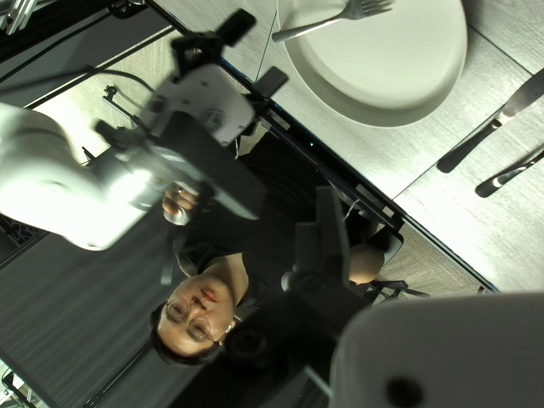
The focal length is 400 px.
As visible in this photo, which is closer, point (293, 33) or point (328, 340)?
point (328, 340)

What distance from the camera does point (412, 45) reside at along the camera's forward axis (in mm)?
464

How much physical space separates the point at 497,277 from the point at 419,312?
25.55 inches

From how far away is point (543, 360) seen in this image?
68 mm

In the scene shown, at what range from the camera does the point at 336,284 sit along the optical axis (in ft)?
0.350

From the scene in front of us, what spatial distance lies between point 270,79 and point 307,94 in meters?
0.103

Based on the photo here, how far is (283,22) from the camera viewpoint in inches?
21.53

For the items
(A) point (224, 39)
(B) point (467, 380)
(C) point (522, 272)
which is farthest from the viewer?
(C) point (522, 272)

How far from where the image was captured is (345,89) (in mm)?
574

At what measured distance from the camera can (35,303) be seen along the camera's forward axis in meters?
1.071

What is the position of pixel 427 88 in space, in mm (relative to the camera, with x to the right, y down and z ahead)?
(189, -140, 488)

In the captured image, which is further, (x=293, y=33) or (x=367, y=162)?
(x=367, y=162)

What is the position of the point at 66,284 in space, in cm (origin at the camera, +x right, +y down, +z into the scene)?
(-53.9, 21.3, 109.7)

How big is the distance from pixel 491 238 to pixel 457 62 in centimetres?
28.1

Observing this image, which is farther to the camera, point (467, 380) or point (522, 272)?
point (522, 272)

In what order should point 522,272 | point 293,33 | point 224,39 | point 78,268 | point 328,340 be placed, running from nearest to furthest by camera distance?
point 328,340
point 224,39
point 293,33
point 522,272
point 78,268

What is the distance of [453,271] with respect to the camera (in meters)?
2.092

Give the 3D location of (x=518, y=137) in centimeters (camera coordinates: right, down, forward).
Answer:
(28.3, -7.6, 45.6)

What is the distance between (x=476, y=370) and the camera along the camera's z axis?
0.068 meters

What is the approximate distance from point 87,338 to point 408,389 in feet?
3.838

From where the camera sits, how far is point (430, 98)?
492mm

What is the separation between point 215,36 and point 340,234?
0.374 metres

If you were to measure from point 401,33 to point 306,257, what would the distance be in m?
0.424
